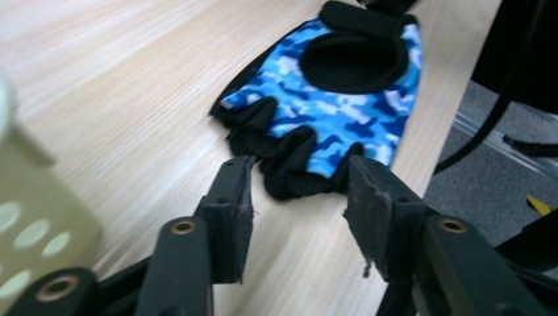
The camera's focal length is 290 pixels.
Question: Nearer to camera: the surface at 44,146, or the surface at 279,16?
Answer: That's the surface at 44,146.

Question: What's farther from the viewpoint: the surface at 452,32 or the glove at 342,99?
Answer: The surface at 452,32 is deeper.

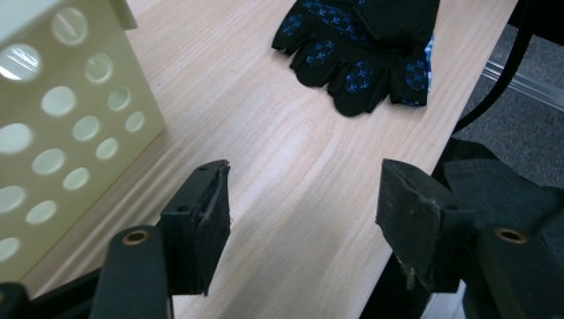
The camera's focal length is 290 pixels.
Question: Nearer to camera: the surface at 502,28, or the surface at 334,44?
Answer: That's the surface at 334,44.

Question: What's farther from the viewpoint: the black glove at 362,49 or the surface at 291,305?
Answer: The black glove at 362,49 is deeper.

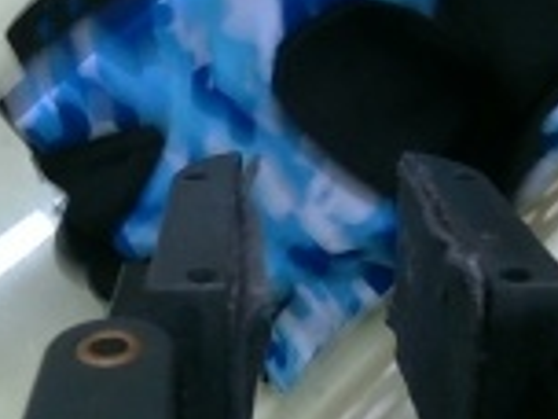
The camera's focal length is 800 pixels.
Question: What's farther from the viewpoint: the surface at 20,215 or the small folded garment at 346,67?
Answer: The surface at 20,215 is deeper.

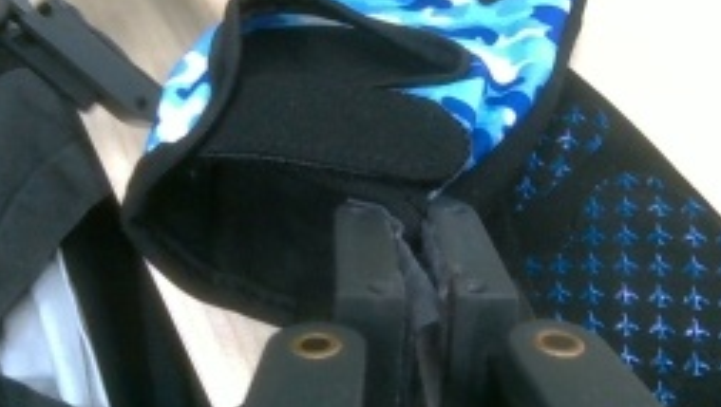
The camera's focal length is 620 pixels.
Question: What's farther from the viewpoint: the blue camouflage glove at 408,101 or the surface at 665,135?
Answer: The surface at 665,135 is deeper.

